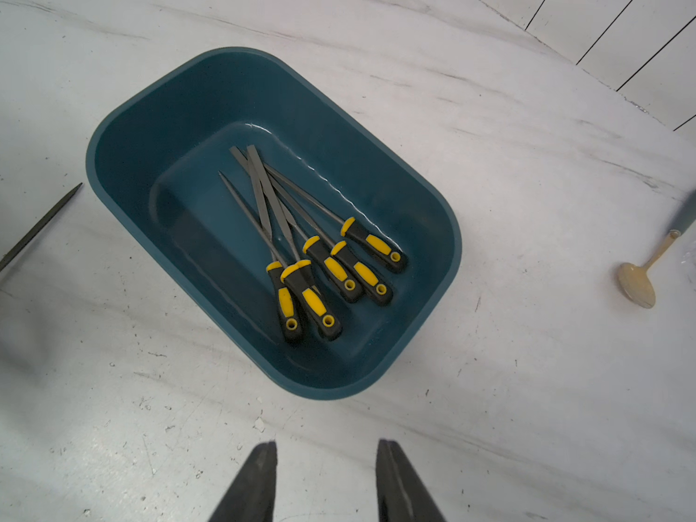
From the wrist camera view, how far is the loose file near (22, 244) from the fingertips, in mm? Roughly is fine.
=> Around 298 millimetres to the loose file near (22, 244).
